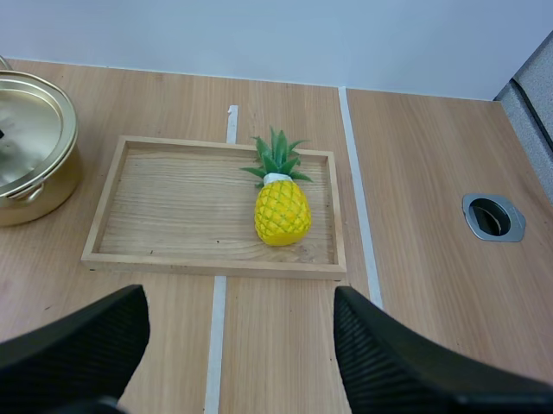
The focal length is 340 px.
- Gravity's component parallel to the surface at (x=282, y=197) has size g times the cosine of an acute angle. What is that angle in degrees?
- 79°
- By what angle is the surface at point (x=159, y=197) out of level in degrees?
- 0°
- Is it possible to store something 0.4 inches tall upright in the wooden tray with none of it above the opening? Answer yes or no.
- Yes
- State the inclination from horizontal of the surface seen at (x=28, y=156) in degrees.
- 10°
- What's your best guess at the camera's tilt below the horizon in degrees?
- 59°
